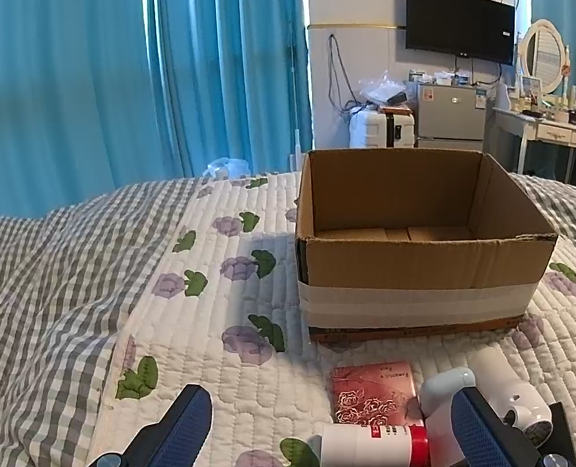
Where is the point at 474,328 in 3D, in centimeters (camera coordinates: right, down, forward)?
(17.3, 8.4, 28.9)

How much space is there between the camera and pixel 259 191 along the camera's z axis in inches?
21.81

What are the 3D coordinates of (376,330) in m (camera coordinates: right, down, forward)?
(0.077, 0.085, 0.297)

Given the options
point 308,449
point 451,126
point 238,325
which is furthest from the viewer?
point 451,126

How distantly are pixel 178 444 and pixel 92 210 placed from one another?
0.64 metres

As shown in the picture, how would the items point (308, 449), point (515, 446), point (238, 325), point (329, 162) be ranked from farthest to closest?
point (329, 162)
point (238, 325)
point (308, 449)
point (515, 446)

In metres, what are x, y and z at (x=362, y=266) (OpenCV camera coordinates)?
(0.056, 0.025, 0.264)

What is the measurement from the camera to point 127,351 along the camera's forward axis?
270 mm

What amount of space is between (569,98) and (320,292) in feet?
7.15

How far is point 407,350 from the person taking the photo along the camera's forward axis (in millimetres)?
289

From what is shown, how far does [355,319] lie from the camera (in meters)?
0.29

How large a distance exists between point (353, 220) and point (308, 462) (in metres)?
0.30

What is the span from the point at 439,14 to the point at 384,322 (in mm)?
1958

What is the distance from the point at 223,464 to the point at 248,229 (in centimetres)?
29.6

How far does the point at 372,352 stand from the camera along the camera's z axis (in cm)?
29.2

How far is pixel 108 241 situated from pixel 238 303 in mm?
264

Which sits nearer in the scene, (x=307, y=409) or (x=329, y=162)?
(x=307, y=409)

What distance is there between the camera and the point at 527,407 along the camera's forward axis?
0.555 ft

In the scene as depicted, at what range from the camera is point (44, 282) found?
44.0cm

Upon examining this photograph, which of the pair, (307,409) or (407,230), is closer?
(307,409)

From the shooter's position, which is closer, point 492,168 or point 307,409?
point 307,409

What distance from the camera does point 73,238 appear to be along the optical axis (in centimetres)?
52.8

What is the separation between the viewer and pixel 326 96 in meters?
1.92
